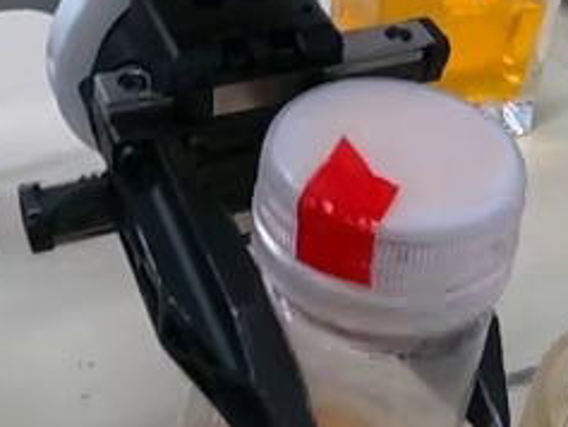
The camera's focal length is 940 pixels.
Operator: width of the white cap near [432, 207] less than 5 cm?
Robot: yes
Operator: Horizontally speaking, does the white cap near [432, 207] need to move left or right to be in the middle of the image?
Robot: left
